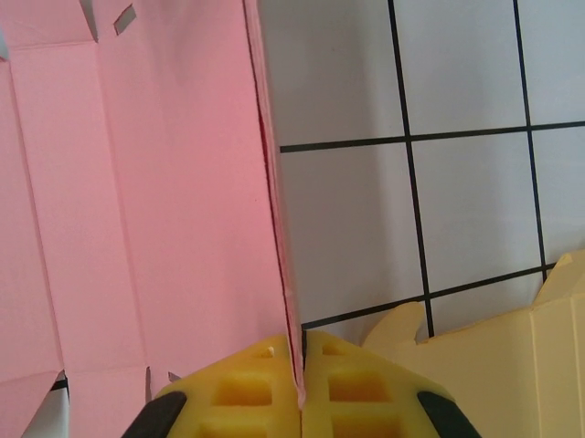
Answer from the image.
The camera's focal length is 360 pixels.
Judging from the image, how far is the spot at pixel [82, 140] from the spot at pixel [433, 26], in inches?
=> ~8.5 inches
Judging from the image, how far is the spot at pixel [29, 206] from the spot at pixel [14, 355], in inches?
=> ~2.6 inches
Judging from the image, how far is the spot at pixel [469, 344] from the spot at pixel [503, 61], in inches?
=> ~7.5 inches
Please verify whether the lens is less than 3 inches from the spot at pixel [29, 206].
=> no
